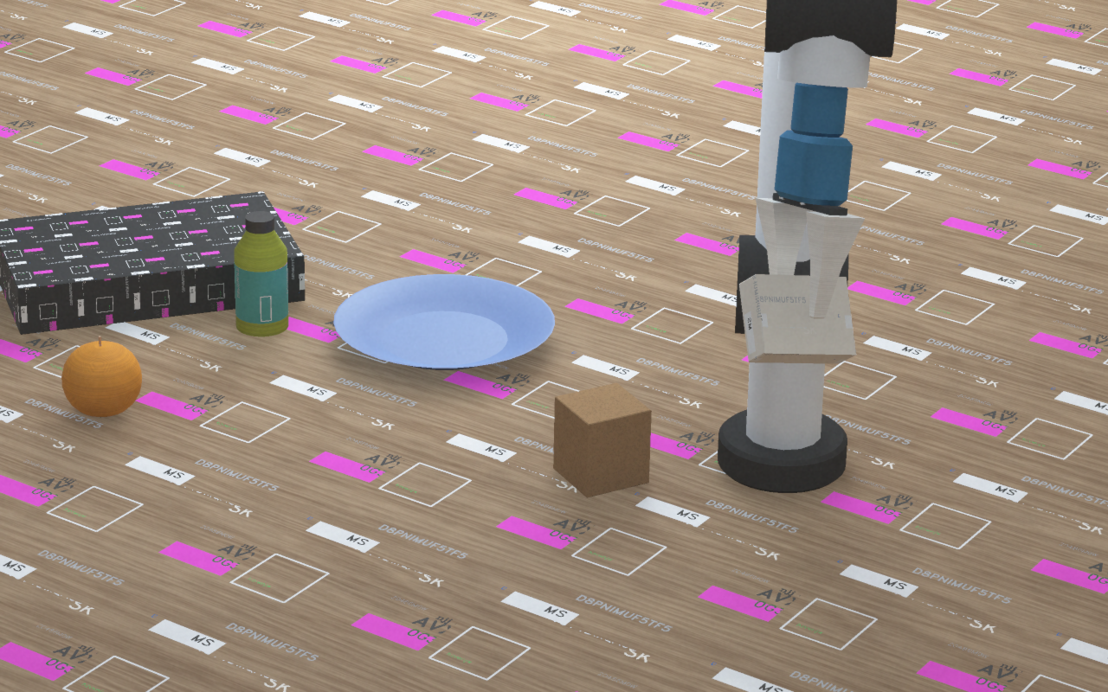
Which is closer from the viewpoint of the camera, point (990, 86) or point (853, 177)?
point (853, 177)

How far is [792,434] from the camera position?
2954mm

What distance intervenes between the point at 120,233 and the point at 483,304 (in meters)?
0.40

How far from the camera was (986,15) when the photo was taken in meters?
4.19

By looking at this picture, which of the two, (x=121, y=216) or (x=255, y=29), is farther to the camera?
(x=255, y=29)

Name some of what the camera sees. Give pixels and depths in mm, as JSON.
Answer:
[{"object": "bottle", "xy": [260, 278], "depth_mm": 3216}]

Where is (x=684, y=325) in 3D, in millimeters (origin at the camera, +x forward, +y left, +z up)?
(3289, -138, 21)

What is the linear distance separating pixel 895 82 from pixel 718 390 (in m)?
0.93

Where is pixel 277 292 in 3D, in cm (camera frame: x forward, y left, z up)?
(323.1, 28.7, 5.5)

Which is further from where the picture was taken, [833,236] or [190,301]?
[190,301]

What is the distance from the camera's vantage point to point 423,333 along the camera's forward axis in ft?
10.66

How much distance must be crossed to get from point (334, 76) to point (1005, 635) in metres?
1.51

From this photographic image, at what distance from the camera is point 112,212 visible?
3398 millimetres

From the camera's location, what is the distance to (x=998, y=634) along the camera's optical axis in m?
2.73

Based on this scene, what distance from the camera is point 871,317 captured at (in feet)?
10.88

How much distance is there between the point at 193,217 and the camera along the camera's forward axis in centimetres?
338.9

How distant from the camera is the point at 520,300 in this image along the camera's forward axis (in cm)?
329.2

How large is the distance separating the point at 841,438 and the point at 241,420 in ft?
1.94
